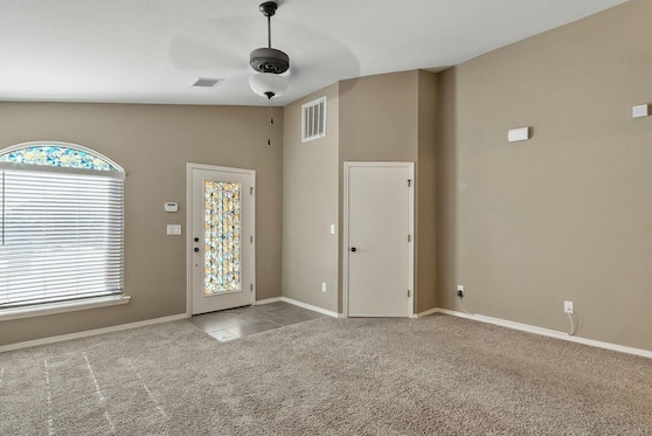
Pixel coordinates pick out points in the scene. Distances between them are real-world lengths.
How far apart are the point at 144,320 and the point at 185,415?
2533 millimetres

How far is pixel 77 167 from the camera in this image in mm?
4216

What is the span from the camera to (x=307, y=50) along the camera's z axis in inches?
147

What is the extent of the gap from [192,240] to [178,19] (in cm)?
291

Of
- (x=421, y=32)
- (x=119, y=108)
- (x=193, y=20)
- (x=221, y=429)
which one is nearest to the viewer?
(x=221, y=429)

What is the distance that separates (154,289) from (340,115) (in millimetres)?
3309

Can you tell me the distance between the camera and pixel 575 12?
3.52 m

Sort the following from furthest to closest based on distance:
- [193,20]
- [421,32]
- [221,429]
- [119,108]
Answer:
[119,108], [421,32], [193,20], [221,429]

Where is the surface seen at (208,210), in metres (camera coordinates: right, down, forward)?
(-1.65, -0.10, 5.16)

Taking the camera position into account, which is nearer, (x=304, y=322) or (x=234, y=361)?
(x=234, y=361)

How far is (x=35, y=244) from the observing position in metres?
3.98

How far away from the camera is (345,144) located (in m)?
4.88

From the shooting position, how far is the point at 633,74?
3.38 m

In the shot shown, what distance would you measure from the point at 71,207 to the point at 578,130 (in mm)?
5560

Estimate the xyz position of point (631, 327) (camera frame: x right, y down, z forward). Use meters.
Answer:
(2.89, 1.04, 3.39)

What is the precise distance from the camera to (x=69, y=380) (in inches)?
120

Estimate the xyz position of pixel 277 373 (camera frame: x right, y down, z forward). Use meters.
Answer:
(-0.41, 1.33, 3.12)

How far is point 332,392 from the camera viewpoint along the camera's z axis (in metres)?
2.77

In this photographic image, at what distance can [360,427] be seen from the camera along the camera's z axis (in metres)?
2.29

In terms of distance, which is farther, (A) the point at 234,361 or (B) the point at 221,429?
(A) the point at 234,361

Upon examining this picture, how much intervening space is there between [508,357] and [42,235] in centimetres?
495

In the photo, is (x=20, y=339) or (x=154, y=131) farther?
(x=154, y=131)

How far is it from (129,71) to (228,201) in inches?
85.3
